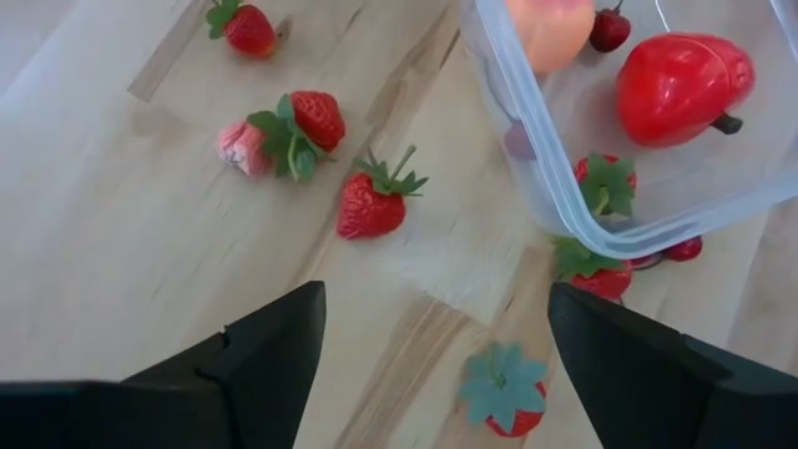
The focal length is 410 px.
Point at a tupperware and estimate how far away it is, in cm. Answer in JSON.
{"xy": [711, 180], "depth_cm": 25.0}
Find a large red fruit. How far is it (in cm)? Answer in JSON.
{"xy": [686, 75], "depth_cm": 19.8}
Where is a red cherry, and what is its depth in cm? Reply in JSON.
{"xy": [688, 253], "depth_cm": 22.0}
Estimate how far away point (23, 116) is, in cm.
19.2
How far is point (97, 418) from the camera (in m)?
0.036
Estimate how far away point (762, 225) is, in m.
0.251
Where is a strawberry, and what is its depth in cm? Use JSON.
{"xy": [375, 192], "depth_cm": 18.9}
